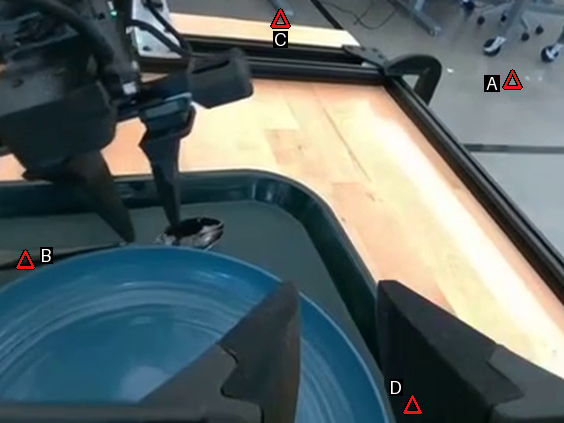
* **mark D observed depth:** 0.081 m
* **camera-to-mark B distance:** 0.335 m
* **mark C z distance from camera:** 3.116 m
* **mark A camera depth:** 3.104 m
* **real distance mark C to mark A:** 1.510 m
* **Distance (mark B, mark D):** 0.320 m
